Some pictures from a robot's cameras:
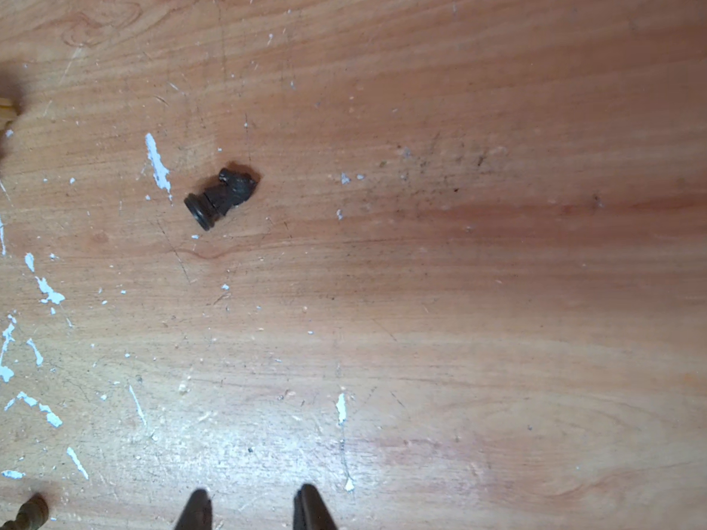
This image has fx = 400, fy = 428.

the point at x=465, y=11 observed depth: 7 inches
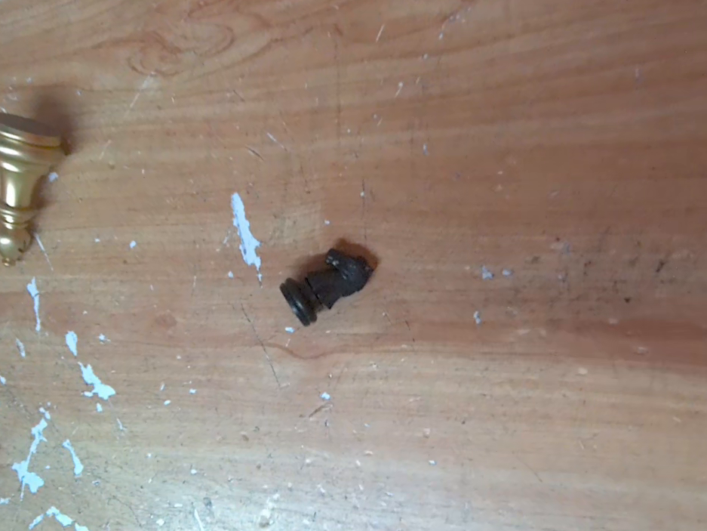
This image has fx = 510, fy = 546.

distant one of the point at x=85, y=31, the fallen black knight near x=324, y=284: the point at x=85, y=31
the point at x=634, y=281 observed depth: 7 inches
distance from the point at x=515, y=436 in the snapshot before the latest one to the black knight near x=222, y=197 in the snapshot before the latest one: 6 inches
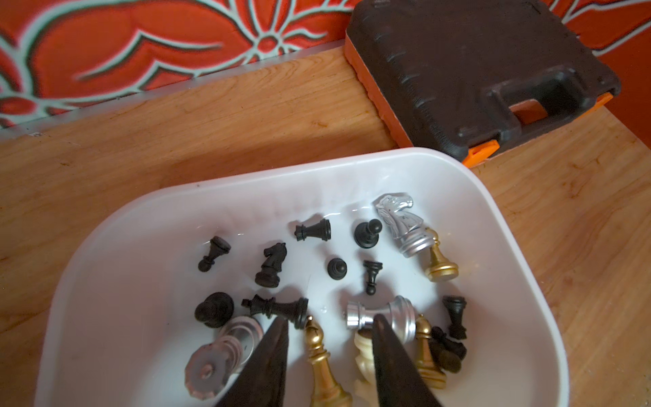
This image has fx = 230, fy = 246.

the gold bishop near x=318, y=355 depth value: 6 inches
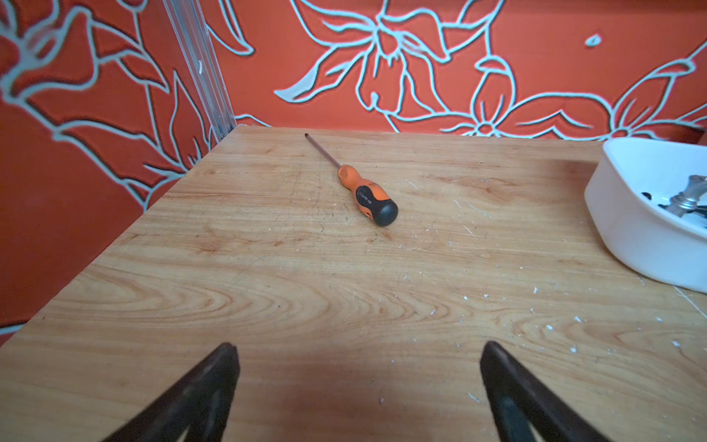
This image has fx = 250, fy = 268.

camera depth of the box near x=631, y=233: 9 inches
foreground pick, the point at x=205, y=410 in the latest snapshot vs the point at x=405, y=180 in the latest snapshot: the point at x=205, y=410 in the latest snapshot
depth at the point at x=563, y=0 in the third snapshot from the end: 7 inches
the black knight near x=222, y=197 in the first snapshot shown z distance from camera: 7 inches
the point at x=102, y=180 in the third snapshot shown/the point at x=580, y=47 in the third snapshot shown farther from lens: the point at x=580, y=47 in the third snapshot shown
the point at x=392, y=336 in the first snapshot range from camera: 7 inches
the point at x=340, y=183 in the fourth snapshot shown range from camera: 13 inches
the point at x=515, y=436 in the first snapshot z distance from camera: 7 inches
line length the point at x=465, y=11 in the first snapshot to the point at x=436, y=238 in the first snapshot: 3 inches
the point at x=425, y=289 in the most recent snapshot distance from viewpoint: 9 inches
